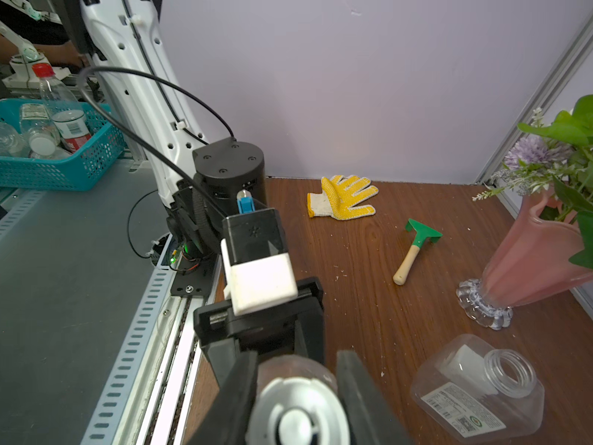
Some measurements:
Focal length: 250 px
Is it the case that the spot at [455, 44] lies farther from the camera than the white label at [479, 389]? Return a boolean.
True

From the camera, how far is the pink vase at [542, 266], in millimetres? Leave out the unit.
344

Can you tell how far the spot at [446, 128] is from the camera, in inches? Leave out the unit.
26

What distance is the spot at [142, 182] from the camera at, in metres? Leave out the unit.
0.66

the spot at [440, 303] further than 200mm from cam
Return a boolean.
True

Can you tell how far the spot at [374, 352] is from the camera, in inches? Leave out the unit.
16

